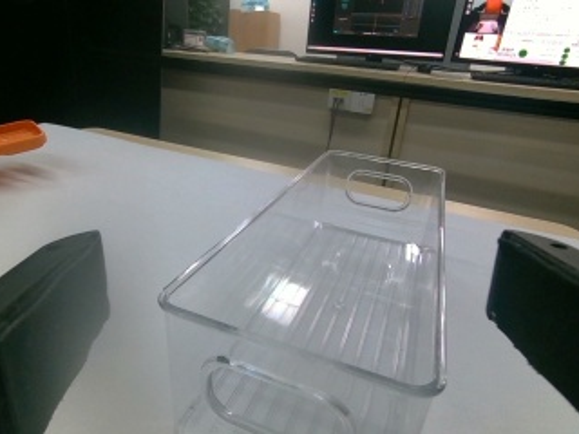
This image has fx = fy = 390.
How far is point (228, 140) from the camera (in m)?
1.75
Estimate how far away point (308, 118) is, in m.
1.57
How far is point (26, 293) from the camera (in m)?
0.06
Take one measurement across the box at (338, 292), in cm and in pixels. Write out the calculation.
Real span: about 10.5 cm
Edge pixels: (163, 292), (444, 292)
Apparent span = 444 - 163 = 281 px
